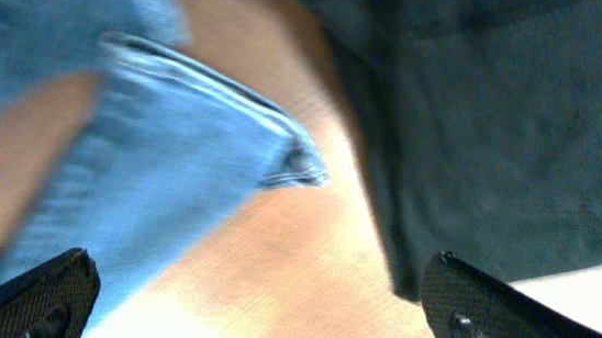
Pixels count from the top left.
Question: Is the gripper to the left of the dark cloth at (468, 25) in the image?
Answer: Yes

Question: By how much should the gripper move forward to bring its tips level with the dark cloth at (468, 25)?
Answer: Approximately 8 centimeters

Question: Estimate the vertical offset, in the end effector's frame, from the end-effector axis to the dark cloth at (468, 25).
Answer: 5 centimeters up

